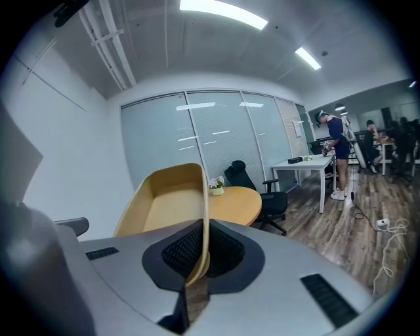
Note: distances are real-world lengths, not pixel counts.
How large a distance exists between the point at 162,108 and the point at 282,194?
2.07 meters

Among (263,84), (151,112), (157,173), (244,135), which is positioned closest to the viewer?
(157,173)

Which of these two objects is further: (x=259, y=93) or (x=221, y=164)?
(x=259, y=93)

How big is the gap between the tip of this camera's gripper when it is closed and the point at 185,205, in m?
0.05

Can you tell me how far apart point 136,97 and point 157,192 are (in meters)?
1.79

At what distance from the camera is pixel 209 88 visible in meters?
1.39

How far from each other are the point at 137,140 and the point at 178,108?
0.74 metres

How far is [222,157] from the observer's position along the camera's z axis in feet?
4.87

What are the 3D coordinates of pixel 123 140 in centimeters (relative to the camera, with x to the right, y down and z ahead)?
(-119.6, -40.5, 109.3)

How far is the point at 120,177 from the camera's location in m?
1.06

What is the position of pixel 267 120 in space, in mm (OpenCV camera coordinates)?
(1200, -1006, 1749)

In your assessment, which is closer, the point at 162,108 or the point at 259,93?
the point at 162,108

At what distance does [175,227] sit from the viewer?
0.08 metres

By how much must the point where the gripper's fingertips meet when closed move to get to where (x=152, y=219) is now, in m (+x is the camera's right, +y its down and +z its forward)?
(-0.085, 0.027, 0.030)

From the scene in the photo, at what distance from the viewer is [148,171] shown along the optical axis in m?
1.21

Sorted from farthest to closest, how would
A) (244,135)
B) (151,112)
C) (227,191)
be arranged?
(244,135) → (151,112) → (227,191)

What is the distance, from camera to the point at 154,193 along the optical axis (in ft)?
0.53

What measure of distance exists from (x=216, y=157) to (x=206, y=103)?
887 mm

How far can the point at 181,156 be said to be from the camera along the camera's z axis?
1.33 m

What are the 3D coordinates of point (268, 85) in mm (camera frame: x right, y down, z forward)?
(1470, -2103, 1807)

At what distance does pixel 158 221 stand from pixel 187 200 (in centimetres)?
5.8

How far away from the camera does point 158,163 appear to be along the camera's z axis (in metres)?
1.24

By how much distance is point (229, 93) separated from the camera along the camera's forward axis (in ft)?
4.97

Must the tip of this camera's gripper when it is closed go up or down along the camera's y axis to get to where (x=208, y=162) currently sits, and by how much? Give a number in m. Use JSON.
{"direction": "up", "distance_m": 0.151}

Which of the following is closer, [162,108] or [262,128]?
[162,108]

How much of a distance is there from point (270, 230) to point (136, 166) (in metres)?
2.00

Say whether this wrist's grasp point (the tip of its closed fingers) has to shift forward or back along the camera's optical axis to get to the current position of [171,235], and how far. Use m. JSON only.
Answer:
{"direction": "back", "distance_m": 0.034}
